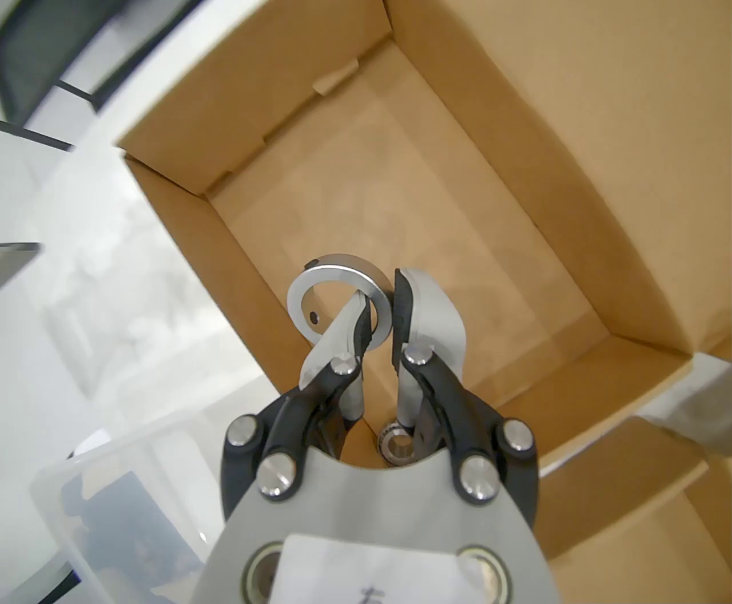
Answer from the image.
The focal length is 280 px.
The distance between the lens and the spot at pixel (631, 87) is 121 mm.
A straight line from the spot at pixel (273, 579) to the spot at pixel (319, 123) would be 257 mm long.
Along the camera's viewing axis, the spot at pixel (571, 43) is 125 mm out.
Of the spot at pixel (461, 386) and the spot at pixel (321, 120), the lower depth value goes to the spot at pixel (461, 386).
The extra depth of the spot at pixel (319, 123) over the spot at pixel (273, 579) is 172 mm.
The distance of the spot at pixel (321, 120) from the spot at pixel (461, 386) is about 226 mm.
